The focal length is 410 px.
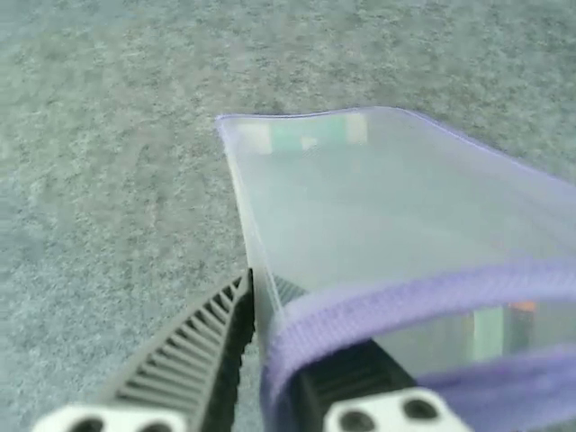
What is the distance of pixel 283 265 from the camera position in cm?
21.5

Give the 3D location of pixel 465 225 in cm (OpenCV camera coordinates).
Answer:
(10.6, 0.5, 24.0)

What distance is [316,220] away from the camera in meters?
0.233

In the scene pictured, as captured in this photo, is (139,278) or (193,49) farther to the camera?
(193,49)

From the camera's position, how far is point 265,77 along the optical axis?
0.959ft

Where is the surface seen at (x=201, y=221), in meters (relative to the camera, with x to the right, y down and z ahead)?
(-0.056, 0.004, 0.269)

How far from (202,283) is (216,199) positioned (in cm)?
5.6

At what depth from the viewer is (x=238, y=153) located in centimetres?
27.6

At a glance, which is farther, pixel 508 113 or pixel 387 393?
pixel 508 113

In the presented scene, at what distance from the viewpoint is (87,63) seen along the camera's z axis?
29.6 centimetres

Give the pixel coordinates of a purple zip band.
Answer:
(405, 301)

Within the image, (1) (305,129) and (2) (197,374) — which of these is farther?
(1) (305,129)

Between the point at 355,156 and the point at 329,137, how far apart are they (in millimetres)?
22

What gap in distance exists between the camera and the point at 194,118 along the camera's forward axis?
28.6 cm

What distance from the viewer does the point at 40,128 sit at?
11.25 inches

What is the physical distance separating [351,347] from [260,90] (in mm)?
233

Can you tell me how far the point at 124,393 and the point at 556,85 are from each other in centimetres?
33.1

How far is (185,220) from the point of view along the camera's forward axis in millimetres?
269
